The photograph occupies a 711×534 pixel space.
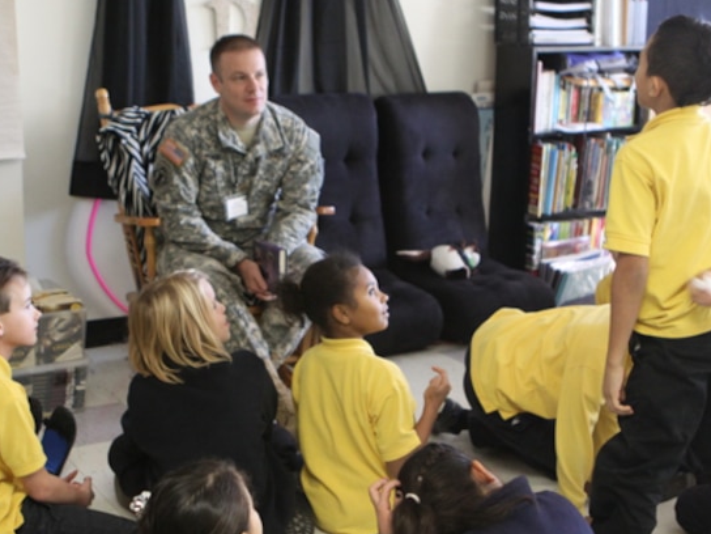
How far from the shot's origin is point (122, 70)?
3939 millimetres

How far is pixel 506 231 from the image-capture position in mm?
4959

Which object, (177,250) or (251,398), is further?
(177,250)

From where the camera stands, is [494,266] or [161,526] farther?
[494,266]

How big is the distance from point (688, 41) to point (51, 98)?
104 inches

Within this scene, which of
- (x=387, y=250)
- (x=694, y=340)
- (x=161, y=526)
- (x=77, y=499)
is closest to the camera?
(x=161, y=526)

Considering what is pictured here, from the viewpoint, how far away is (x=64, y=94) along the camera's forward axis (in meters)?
3.97

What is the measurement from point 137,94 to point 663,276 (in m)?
2.51

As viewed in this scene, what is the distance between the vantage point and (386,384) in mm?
2571

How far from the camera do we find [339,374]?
2.61 metres

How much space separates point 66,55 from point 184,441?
79.5 inches

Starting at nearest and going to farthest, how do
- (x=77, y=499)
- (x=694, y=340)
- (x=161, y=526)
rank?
(x=161, y=526) → (x=694, y=340) → (x=77, y=499)

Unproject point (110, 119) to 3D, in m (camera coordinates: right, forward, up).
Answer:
(-0.92, 3.78, 0.55)

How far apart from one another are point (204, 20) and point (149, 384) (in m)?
2.09

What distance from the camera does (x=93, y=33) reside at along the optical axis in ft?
12.9

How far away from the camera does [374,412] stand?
8.46 ft

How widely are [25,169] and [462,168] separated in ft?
6.35

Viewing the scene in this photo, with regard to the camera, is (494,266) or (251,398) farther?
(494,266)

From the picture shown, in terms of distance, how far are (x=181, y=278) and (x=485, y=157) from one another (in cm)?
275

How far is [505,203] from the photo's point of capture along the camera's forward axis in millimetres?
4936

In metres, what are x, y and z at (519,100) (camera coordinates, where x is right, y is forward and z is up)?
(0.76, 4.73, 0.77)

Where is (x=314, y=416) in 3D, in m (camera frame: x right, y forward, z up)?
(-0.11, 2.66, -0.39)

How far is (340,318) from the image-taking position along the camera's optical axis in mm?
2654
